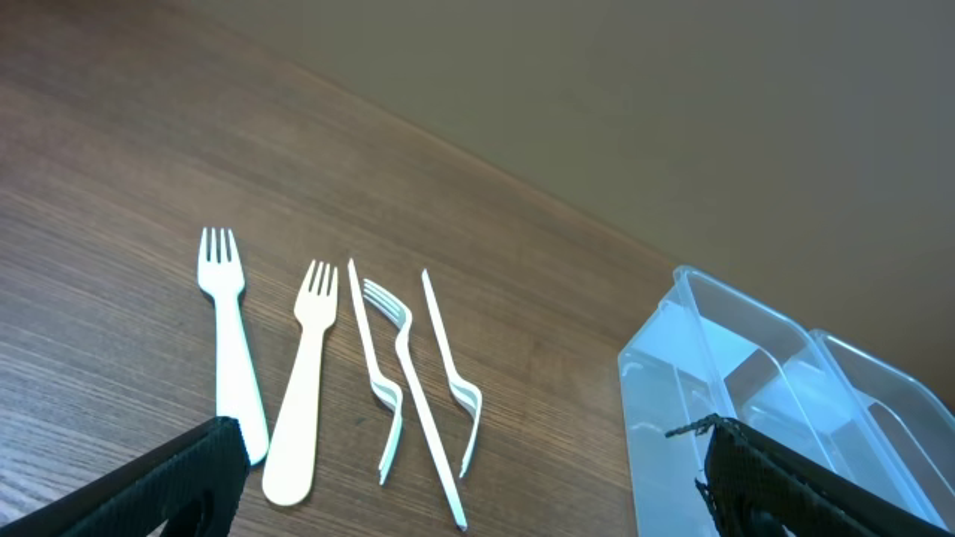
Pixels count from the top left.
- What's the move from fingertips to the utensil at pixel (290, 464), per gripper axis?
- 9.1 cm to the left; 11.5 cm down; 9.7 cm forward
- Is the white plastic fork at pixel (385, 388) left or right of the robot hand?
- left
- Say the depth of the white plastic fork at pixel (385, 388).
- around 28.8 cm
